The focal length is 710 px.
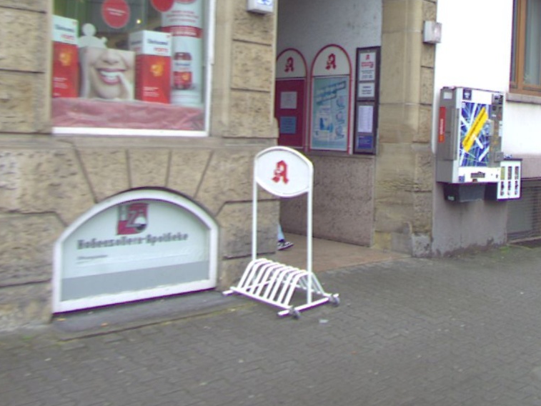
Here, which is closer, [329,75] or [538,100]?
[329,75]

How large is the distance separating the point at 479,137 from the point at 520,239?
2.06m

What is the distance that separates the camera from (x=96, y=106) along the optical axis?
5.38 meters

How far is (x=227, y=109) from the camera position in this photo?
19.6 ft

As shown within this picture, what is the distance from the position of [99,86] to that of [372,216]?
386cm

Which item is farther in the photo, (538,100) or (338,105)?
(538,100)

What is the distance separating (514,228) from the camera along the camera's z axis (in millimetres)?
9538

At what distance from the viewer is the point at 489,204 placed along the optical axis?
8698mm

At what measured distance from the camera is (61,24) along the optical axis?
5.21m

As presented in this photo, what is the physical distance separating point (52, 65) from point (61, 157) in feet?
2.03

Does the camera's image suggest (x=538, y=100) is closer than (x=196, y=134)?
No

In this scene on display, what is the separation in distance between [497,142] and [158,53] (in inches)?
169

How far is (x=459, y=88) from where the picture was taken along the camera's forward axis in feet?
25.2

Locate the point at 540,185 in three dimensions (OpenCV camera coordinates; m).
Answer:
(3.73, -0.24, 9.73)

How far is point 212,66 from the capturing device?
19.9ft

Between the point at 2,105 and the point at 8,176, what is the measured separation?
46 centimetres

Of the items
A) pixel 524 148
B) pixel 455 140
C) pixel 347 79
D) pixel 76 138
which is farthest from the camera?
pixel 524 148

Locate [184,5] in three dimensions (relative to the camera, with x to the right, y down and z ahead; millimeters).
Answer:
(-731, -1627, 5979)

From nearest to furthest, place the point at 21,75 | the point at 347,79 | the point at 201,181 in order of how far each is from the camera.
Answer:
the point at 21,75
the point at 201,181
the point at 347,79

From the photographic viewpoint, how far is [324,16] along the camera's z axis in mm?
8678

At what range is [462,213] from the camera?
27.3 feet

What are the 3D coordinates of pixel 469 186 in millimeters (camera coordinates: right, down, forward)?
(2245, -180, 7958)

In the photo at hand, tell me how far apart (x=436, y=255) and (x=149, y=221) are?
368 cm
